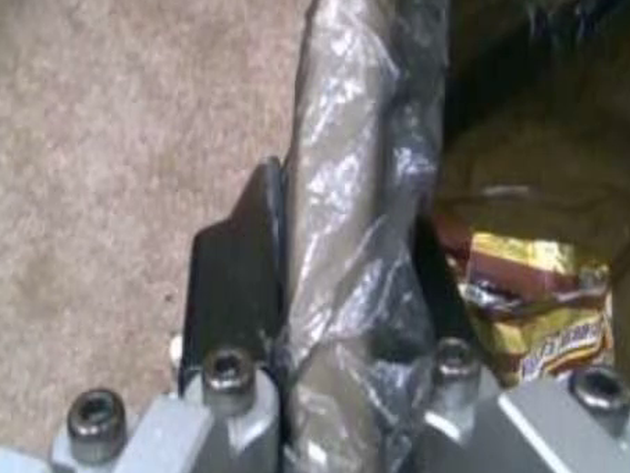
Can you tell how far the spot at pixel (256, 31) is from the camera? That's 622 mm.
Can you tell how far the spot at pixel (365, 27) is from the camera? That's 113 mm.
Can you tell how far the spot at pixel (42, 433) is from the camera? That's 406 mm.
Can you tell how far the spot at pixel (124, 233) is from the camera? That's 489 mm.
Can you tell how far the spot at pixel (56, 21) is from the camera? That's 606 mm.
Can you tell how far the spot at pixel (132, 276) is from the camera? That's 469 mm.
